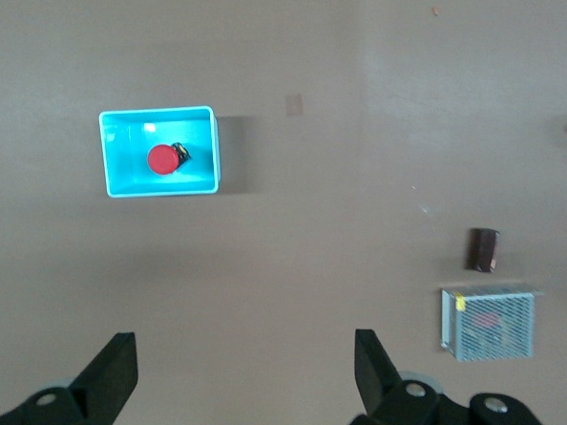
How much reach is still needed along the approach axis to get level with the red cap at x=163, y=158? [meters] Number only.
Answer: 0.301
To center the blue tray at x=131, y=133 on the gripper's axis, what sideways and vertical motion is required? [meters]
Answer: 0.191 to the left / 0.125 up
Lining up with the red cap at x=163, y=158 — what's the left/right and up/down move for the gripper? [meters]
Answer: 0.123 to the left / 0.088 up
Along the tool's pointing axis, how far past the tip is the blue tray at x=131, y=133? [meters] Number only.
Answer: 0.377
